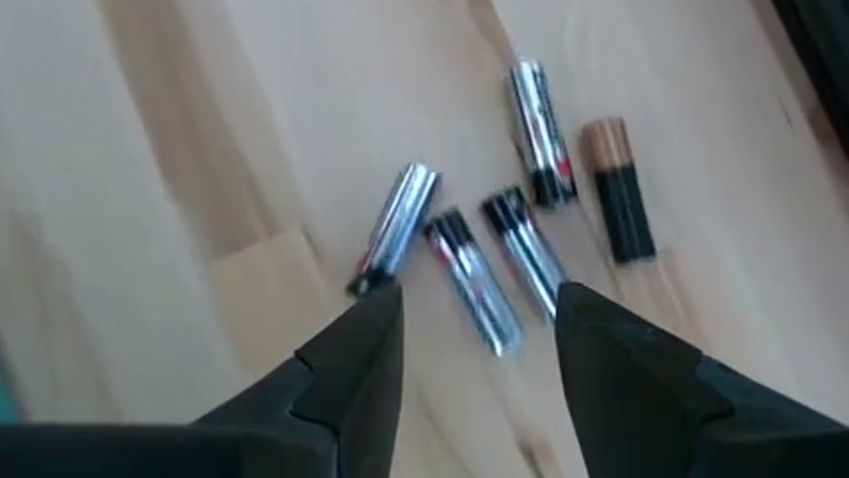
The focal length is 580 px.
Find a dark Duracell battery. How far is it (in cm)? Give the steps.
Location: (604, 134)
Edges: (600, 119), (637, 258)
Span in pixels = √((637 − 600)² + (258 − 119)²) = 144 px
True span ≈ 4.8 cm
Distance from the camera = focal length × true span ÷ span in pixels = 580 × 4.8 ÷ 144 = 19.3 cm
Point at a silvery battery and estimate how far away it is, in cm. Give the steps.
Location: (459, 254)
Edges: (439, 217), (513, 351)
Span in pixels = √((513 − 439)² + (351 − 217)²) = 153 px
True span ≈ 5.0 cm
Distance from the camera = focal length × true span ÷ span in pixels = 580 × 5.0 ÷ 153 = 19.0 cm
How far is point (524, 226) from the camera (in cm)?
19.0
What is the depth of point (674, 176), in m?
0.201
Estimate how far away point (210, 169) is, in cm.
20.0
